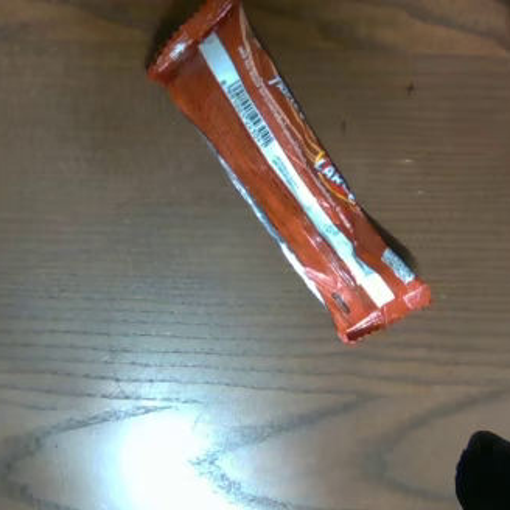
State the up/down offset of the orange wrapper at column 215, row 69 from the gripper's pointing line in the gripper's frame. Give it in inches. Tell me briefly.
Approximately 2.3 inches up.
How far do I shift left or right to line up with the orange wrapper at column 215, row 69 in inches? Answer in a sentence.
It comes to 0.1 inches to the right.
Forward gap along the tool axis between gripper tips and the orange wrapper at column 215, row 69 in inches? Tell me briefly.
7.0 inches along the approach axis.
